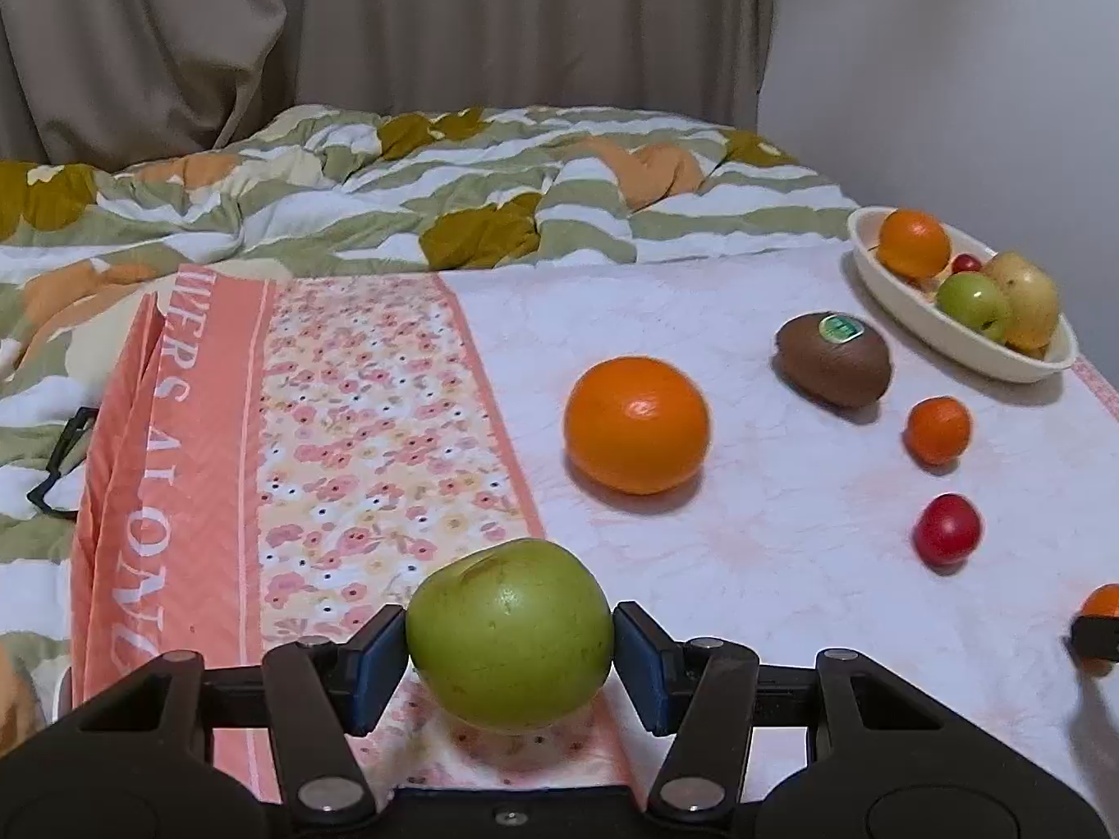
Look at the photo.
[request] Does a 1.9 centimeters opening suffice to grasp the green apple near column 508, row 630 across its width?
A) No
B) Yes
[reply] A
[request] So how far is the small red fruit near column 946, row 534 from the white bowl near column 914, row 308?
A) 17.0 centimeters
B) 8.9 centimeters
[reply] A
[request] farther from camera: the white bowl or the green apple near column 508, row 630?
A) the green apple
B) the white bowl
[reply] B
